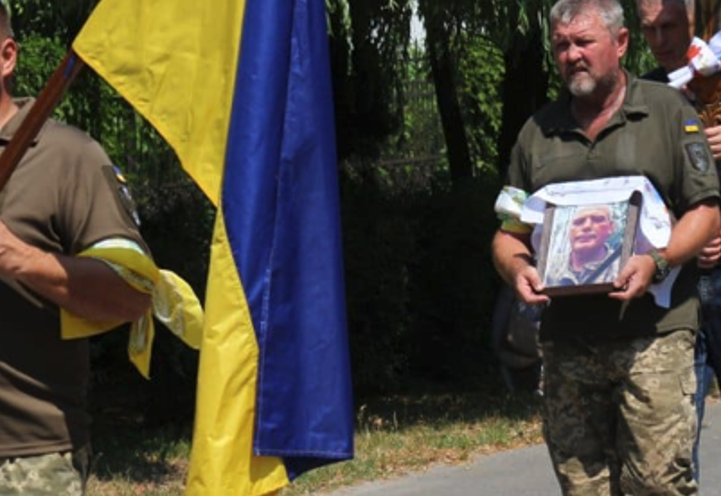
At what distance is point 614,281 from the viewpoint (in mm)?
6059

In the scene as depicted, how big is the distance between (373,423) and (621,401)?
310 inches

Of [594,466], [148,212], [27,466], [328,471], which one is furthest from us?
[148,212]

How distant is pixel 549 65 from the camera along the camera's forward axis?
15.1 metres

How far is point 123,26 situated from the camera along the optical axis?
4807 millimetres

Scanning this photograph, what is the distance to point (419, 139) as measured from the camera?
72.2 ft

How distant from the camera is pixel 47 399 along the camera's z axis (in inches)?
180

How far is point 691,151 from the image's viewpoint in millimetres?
6303

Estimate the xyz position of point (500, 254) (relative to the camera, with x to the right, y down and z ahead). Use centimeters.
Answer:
(42, 2, 639)

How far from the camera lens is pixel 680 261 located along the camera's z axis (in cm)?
619

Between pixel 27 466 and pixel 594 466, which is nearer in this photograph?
pixel 27 466

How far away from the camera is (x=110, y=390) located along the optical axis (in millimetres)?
15532

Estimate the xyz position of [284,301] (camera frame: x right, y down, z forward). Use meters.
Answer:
(-0.17, 0.12, 4.91)

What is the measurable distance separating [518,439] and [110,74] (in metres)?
8.80

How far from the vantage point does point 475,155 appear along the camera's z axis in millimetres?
24487

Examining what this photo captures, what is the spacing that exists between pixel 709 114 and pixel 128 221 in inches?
117

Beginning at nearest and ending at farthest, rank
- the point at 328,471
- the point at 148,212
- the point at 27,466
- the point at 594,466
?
the point at 27,466, the point at 594,466, the point at 328,471, the point at 148,212

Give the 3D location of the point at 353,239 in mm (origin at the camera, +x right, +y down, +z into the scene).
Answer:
(-50, -57, 14916)

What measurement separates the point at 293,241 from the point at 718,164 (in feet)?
9.14

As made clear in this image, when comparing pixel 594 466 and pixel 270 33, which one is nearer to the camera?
pixel 270 33

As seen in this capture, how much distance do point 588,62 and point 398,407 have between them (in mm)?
9126

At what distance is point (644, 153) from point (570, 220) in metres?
0.30
